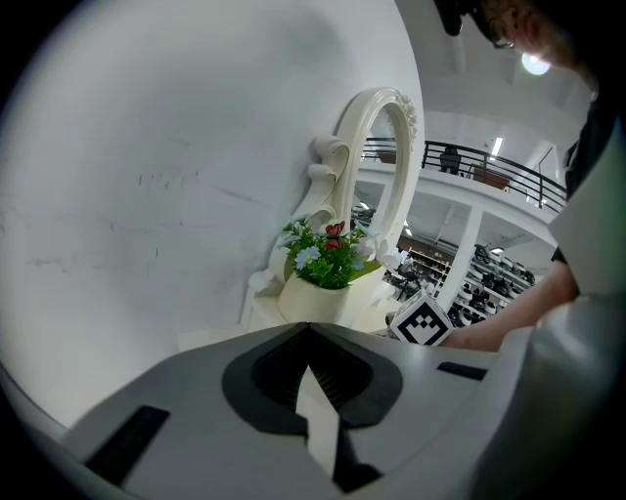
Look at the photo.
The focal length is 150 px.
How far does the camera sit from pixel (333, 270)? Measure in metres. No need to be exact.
0.21
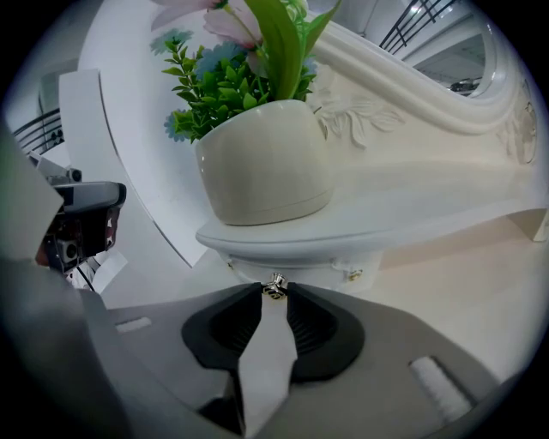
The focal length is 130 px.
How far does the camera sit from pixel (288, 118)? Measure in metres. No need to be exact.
0.07
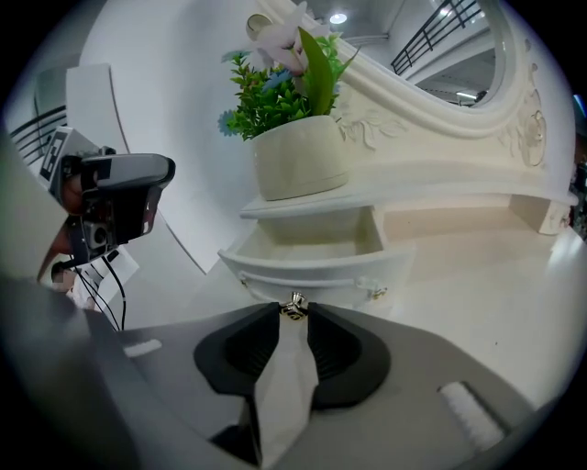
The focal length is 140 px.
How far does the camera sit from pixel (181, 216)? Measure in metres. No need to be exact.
0.50
